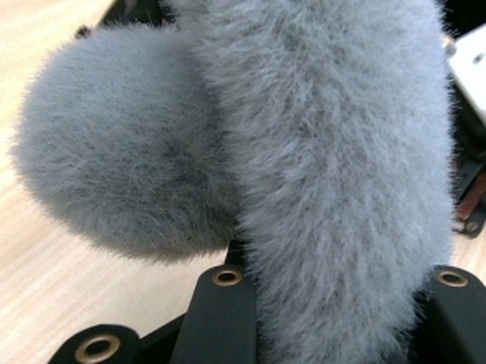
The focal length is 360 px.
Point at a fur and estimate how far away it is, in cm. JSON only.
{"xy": [341, 205], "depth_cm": 6.6}
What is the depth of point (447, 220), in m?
0.082
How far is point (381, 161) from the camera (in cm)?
6.6
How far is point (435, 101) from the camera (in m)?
0.072
